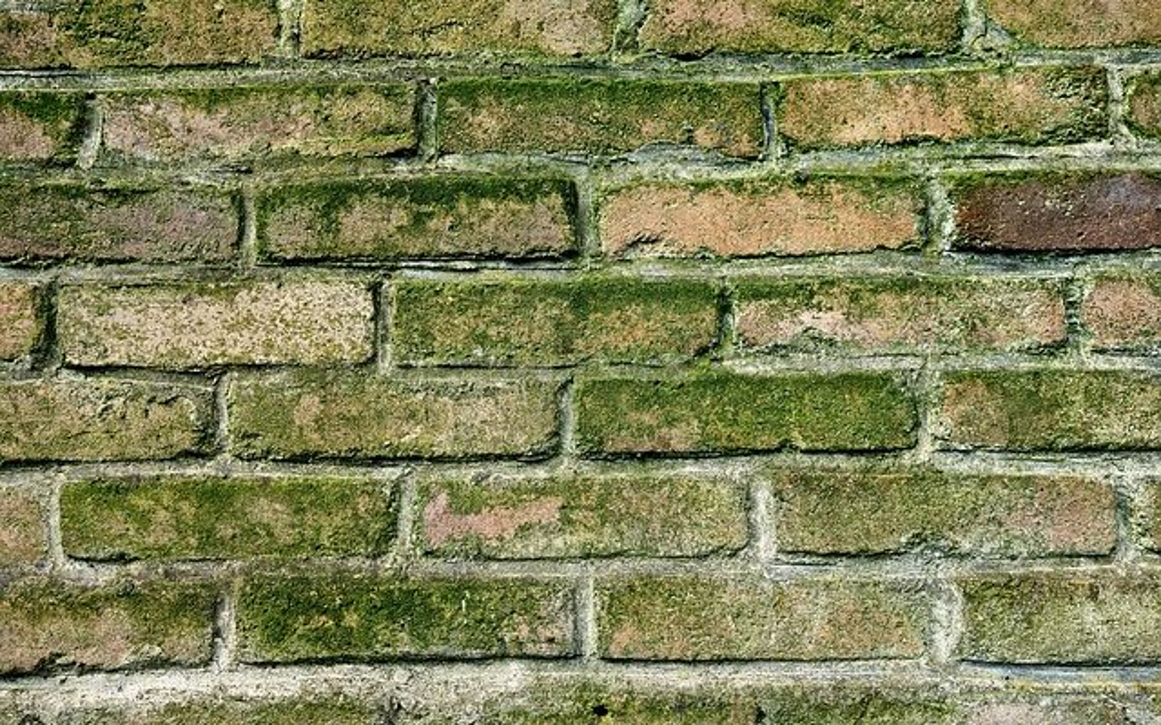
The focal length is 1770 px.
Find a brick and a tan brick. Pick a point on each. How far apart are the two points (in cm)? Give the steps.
Brick: pixel (942, 513), depth ~ 113.7 cm
Tan brick: pixel (759, 216), depth ~ 113.8 cm
Offset across the image ~ 22.5 cm
Depth offset = 113.8 - 113.7 = 0.1 cm
Straight-line distance = sqrt(offset across the image**2 + depth offset**2) = sqrt(22.5**2 + 0.1**2) = 22.5 cm
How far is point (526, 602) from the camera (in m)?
1.137
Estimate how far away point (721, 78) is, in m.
1.143
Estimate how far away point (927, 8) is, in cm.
114.6
